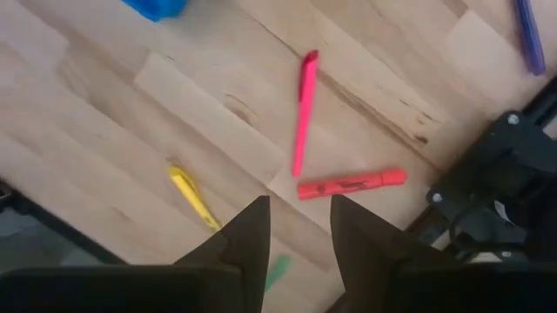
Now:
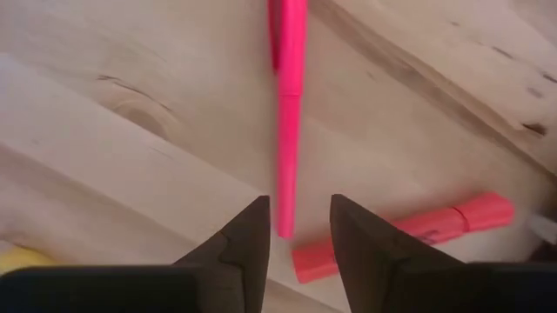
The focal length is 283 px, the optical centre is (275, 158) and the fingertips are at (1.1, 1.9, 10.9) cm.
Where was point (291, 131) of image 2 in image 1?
[303, 127]
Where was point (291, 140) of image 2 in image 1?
[303, 130]
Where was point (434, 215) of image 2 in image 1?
[368, 175]
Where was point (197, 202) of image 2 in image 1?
[257, 154]
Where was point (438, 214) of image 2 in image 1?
[370, 175]
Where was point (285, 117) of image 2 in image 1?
[301, 120]
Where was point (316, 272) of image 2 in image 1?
[309, 195]
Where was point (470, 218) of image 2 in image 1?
[384, 179]
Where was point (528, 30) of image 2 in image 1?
[415, 94]
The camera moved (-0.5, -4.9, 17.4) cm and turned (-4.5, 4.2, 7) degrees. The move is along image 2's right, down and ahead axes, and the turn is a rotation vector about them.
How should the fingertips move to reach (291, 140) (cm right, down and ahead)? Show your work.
Match in image 1: (303, 130)
Lens distortion: small
With the camera's turn undone = (303, 130) rotated by (4.5, -4.2, -7) degrees = (277, 106)
Shift in y = 106 - 140 = -34 px
Pixels from centre = 106 - 158 = -52 px
Depth = (focal length * move down - pixels from centre * move ahead) / shift = (283 * (-4.9) - (-52) * 17.4) / (-34) = (-1386.7 - (-904.8)) / (-34) = -481.9 / (-34) = 14.2 cm
Right of the camera = (x - centre x) * depth / focal length = (291 - 275) * 14.2 / 283 = 0.8 cm
Down from the camera = (y - centre y) * depth / focal length = (140 - 158) * 14.2 / 283 = -0.9 cm
From the fingertips = (right, down, depth) - fingertips = (0.8, -0.9, 14.2) - (1.1, 1.9, 10.9) = (-0.3, -2.8, 3.3) cm
Would the fingertips close on that exact spot? no
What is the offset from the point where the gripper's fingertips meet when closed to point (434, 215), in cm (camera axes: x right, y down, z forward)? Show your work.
Match in image 1: (368, 175)
Lens distortion: small
With the camera's turn undone = (368, 175) rotated by (4.5, -4.2, -7) degrees = (346, 143)
Shift in x = 346 - 434 = -88 px
Pixels from centre = 346 - 275 = 71 px
Depth = (focal length * move right - pixels from centre * move ahead) / shift = (283 * (-0.5) - 71 * 17.4) / (-88) = (-141.5 - 1235.4) / (-88) = -1376.9 / (-88) = 15.6 cm
Right of the camera = (x - centre x) * depth / focal length = (434 - 275) * 15.6 / 283 = 8.8 cm
Down from the camera = (y - centre y) * depth / focal length = (215 - 158) * 15.6 / 283 = 3.1 cm
From the fingertips = (right, down, depth) - fingertips = (8.8, 3.1, 15.6) - (1.1, 1.9, 10.9) = (7.7, 1.2, 4.7) cm
Would the fingertips close on that exact spot? no
